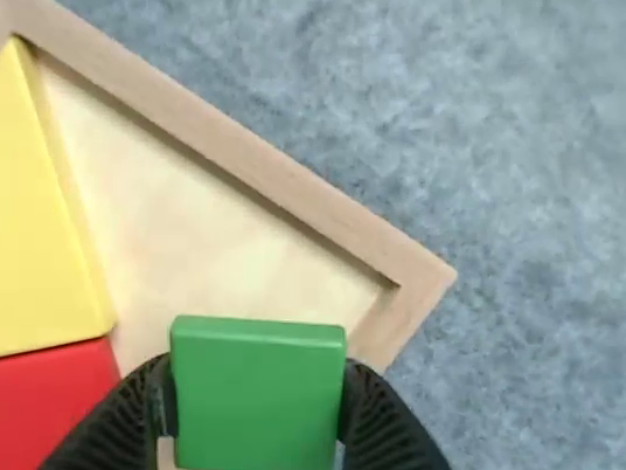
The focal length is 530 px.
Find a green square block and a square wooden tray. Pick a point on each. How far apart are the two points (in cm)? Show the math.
Green square block: pixel (257, 382), depth ≈ 11.2 cm
Square wooden tray: pixel (210, 223), depth ≈ 12.9 cm
Gap in the image plane ≈ 3.7 cm
Depth gap = 12.9 - 11.2 = 1.7 cm
Straight-line distance = √(gap in the image plane² + depth gap²) = √(3.7² + 1.7²) = 4.1 cm
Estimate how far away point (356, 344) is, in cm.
13.2
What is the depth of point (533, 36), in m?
0.12
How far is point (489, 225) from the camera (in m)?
0.13
